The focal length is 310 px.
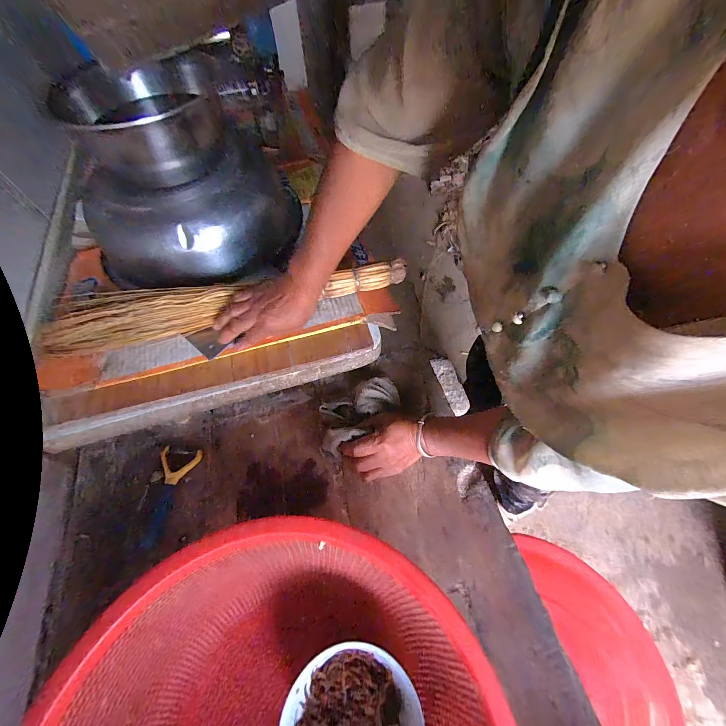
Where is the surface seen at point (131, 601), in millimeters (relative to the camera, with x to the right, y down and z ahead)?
(-225, 231, 302)

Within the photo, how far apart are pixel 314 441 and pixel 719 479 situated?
44.1 cm

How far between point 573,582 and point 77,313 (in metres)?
0.960

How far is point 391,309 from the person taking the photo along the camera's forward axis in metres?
0.529

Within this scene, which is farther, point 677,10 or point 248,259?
point 248,259

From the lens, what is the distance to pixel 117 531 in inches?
17.57

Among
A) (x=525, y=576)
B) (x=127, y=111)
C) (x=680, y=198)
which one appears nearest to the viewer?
(x=680, y=198)

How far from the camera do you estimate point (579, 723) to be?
0.353m

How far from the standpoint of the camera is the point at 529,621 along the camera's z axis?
1.299ft

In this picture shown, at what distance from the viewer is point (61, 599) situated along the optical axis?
1.312 ft

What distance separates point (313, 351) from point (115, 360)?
0.992ft

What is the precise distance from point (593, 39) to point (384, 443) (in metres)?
0.406

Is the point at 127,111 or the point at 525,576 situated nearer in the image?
the point at 525,576

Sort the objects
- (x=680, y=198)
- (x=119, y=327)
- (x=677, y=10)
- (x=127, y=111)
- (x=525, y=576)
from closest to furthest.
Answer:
(x=677, y=10) < (x=680, y=198) < (x=525, y=576) < (x=119, y=327) < (x=127, y=111)

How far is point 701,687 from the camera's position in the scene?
0.863m

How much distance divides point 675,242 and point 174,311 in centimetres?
54.3

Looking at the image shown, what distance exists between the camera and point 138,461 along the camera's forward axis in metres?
0.501

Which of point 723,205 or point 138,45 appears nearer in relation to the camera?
point 723,205

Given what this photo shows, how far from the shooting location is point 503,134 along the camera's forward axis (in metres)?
0.204

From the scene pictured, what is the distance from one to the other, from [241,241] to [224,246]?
2.8 centimetres

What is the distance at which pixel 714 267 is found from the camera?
0.154 meters

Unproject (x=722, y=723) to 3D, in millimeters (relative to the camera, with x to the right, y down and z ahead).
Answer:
(957, 959, 827)

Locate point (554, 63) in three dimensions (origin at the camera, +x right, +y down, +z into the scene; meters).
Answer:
(0.099, -0.154, 0.160)
